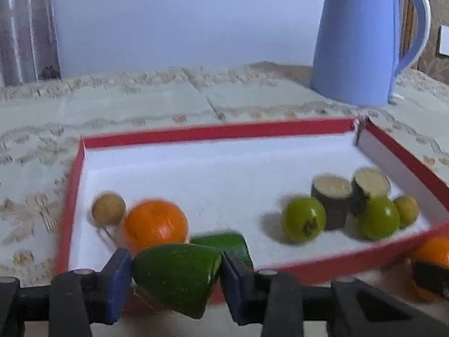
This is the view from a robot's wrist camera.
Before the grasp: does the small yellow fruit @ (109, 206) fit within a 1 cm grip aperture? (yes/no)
No.
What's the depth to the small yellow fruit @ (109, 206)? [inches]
10.4 in.
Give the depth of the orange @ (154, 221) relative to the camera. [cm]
22.9 cm.
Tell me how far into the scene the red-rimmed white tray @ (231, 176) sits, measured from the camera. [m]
0.332 m.
